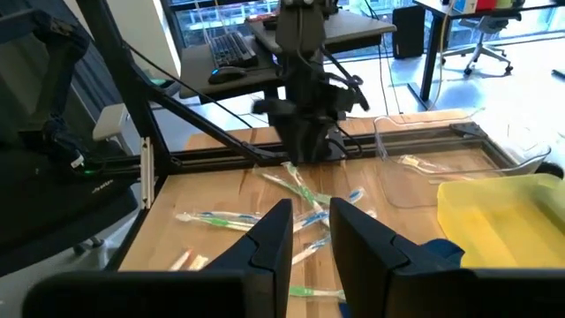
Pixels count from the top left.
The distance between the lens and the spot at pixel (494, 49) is 329.1 cm.
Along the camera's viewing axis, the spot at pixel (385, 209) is 51.8 cm out.
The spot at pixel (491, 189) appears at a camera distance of 47.6 cm.
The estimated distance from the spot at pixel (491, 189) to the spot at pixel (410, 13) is 330.1 cm.
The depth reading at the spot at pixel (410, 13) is 314.4 cm.
